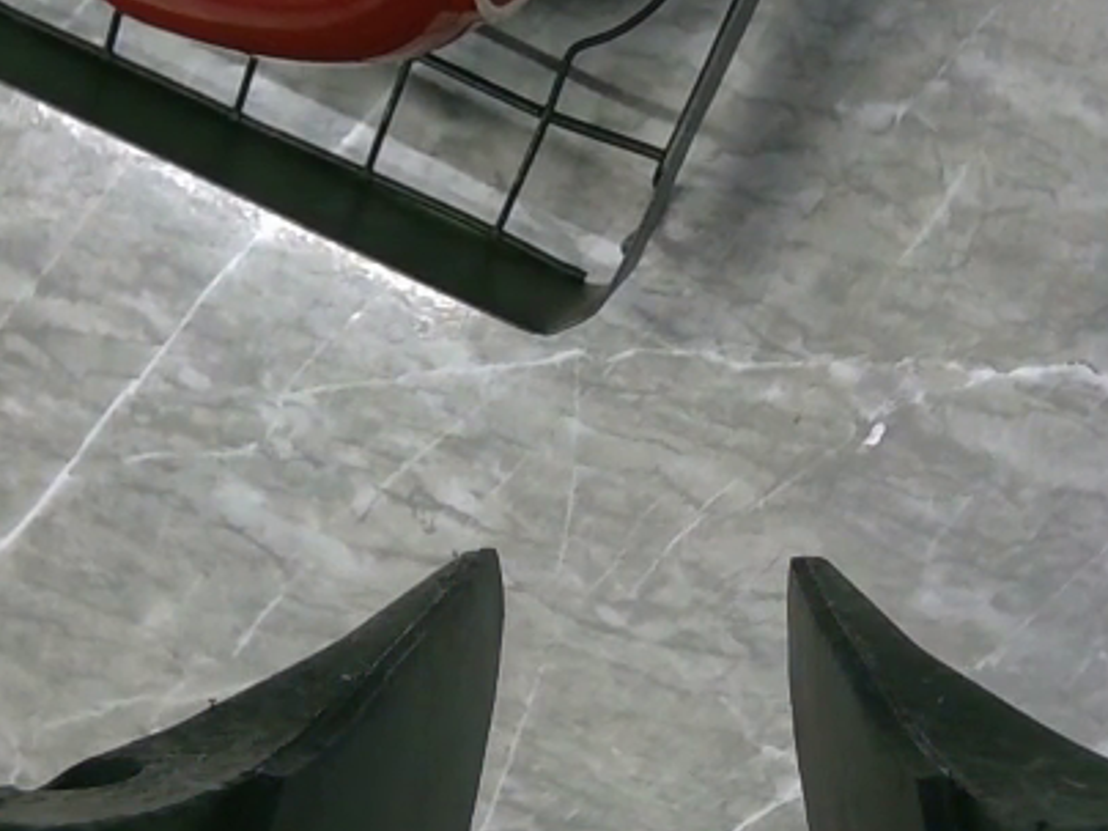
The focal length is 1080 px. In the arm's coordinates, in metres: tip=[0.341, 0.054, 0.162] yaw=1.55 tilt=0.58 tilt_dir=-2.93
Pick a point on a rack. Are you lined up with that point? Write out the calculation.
Rack: pixel (360, 187)
Going straight down, the gripper lands at: (746, 339)
Error right in the picture ≈ -0.090 m
Error up in the picture ≈ 0.042 m
Picture right, in the arm's axes = (cos(yaw), sin(yaw)) = (cos(1.55), sin(1.55)) = (0.021, 1.000)
Picture up, in the arm's axes = (-sin(yaw), cos(yaw)) = (-1.000, 0.021)
Move = error right · picture right + error up · picture up = -0.090 · (0.021, 1.000) + 0.042 · (-1.000, 0.021) = (-0.044, -0.089) m
New position = tip + move = (0.341, 0.054) + (-0.044, -0.089) = (0.297, -0.035) m
Length of the move = √((-0.044)² + (-0.089)²) = 0.099 m
Lined up (within 0.02 m)? 0.099 ≥ 0.02, so no
